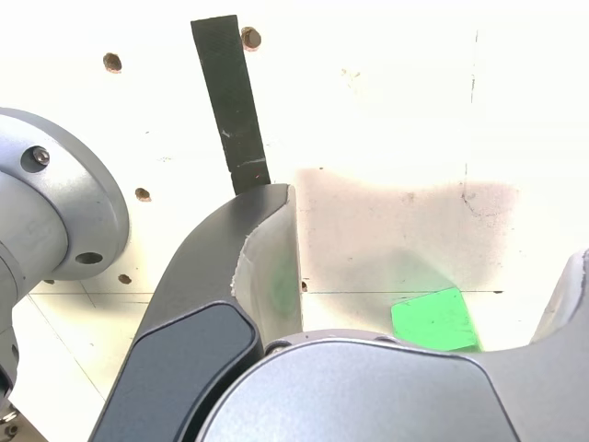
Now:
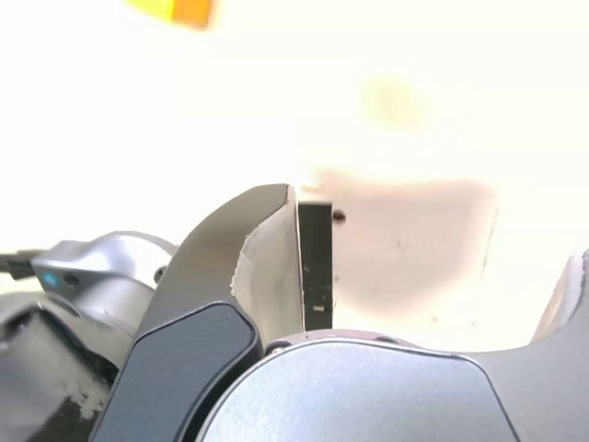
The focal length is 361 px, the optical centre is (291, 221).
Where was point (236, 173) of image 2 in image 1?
out of view
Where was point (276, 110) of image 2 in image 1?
out of view
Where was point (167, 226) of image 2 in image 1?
[34, 96]
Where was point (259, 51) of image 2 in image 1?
out of view
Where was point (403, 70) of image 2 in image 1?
out of view
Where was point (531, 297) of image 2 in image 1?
[546, 137]
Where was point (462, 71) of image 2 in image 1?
out of view
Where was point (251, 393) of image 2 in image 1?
on the gripper
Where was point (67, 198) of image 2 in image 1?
out of view
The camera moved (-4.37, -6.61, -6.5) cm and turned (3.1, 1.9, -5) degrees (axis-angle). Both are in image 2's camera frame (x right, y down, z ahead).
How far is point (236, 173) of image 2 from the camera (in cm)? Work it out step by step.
In image 1: out of view, so can't triangulate
Depth ≈ 21.1 cm
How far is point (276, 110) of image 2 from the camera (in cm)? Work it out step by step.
In image 1: out of view, so can't triangulate
Depth ≈ 19.0 cm
